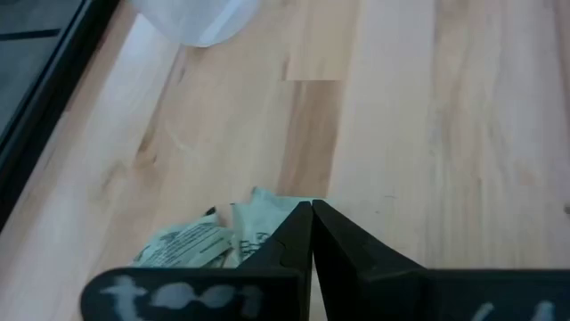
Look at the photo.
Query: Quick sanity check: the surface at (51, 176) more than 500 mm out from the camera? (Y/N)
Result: N.
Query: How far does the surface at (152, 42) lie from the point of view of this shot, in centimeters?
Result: Around 23.3 cm.
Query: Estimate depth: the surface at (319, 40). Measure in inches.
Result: Around 7.2 in.
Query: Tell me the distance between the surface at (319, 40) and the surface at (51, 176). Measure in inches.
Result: Around 8.4 in.
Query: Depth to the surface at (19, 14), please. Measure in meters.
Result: Around 2.232 m.
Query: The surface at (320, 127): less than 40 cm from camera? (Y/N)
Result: Y.
